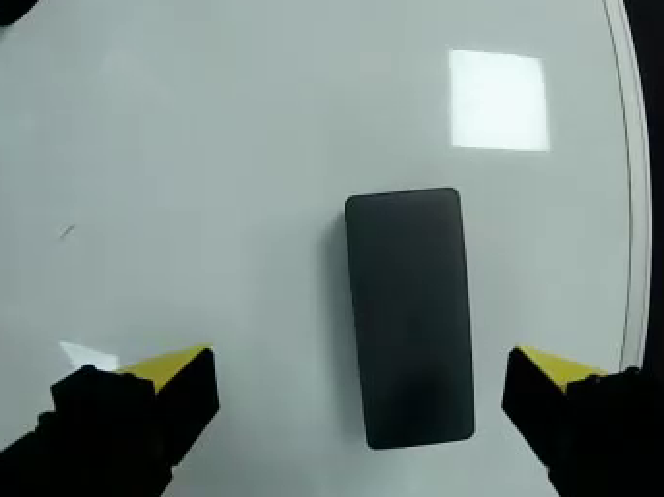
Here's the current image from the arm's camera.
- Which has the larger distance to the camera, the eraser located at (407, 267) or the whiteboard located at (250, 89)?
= whiteboard
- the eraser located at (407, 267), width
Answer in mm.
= 46
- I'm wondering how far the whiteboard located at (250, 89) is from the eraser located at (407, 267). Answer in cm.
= 12
